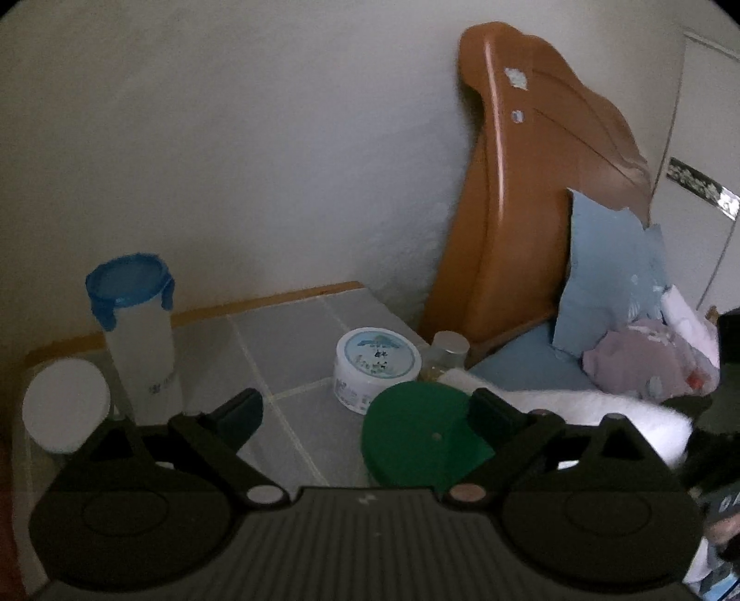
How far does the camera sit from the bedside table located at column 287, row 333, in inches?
About 18.5 in.
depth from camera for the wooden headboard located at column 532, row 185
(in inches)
The wooden headboard located at column 532, row 185 sits about 19.8 in away.
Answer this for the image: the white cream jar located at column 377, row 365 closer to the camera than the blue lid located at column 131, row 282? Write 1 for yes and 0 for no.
0
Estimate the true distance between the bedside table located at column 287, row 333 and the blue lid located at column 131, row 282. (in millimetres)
Around 262 mm.
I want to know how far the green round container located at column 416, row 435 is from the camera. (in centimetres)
That's 12.6 cm.
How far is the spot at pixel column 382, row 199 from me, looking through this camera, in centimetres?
I'd say 55.2 cm.
